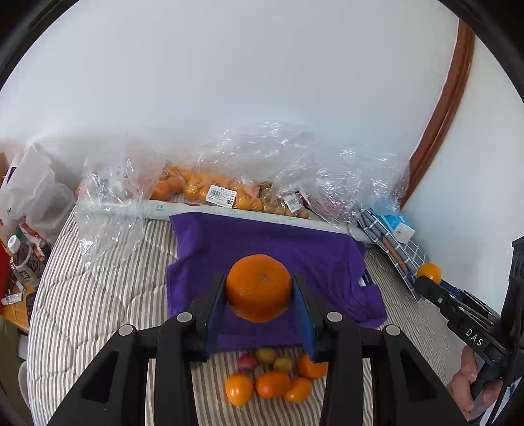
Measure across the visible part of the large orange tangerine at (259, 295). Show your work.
Actual size ≈ 4.1 cm
Opposite edges: (259, 254), (259, 323)
Apparent size = 323 − 254 = 69 px
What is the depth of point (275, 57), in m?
0.306
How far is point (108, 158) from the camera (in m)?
0.270
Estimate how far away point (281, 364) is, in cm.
20.2
